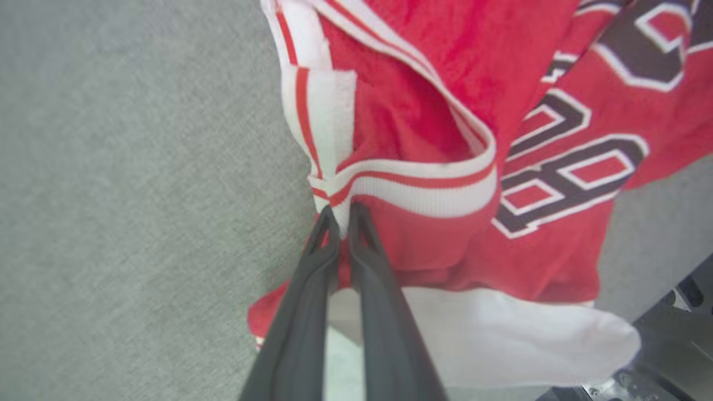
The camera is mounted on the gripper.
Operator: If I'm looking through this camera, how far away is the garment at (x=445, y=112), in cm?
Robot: Roughly 11.6 cm
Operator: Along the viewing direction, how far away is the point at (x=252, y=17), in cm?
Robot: Roughly 12.7 cm
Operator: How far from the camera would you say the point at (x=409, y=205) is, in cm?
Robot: Roughly 10.1 cm
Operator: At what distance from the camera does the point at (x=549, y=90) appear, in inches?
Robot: Roughly 4.3 in
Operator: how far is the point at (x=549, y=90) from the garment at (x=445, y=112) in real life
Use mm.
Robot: Roughly 43 mm
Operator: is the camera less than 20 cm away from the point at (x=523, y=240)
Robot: Yes
